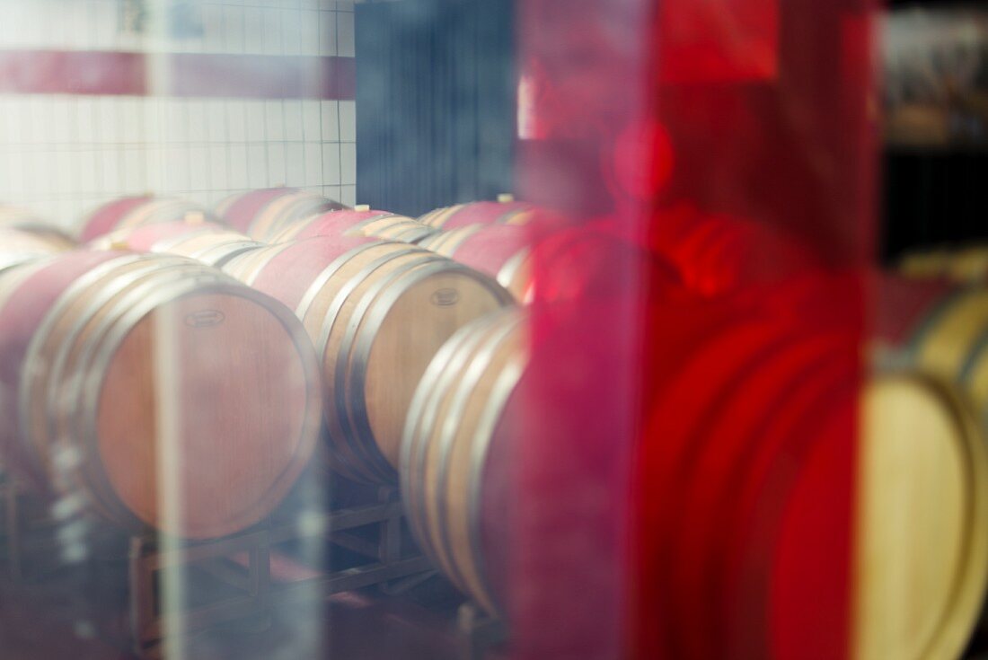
(1) how far apart the barrel metal hoop at (454, 426) and the wine barrel at (463, 451)
In feet, please. Reply in plain English.
Solution: About 0.2 ft apart.
(2) Could you estimate how far the barrel metal hoop at (454, 426) is from the camera, in feet? Reply in plain English.
Solution: About 11.1 ft from the camera.
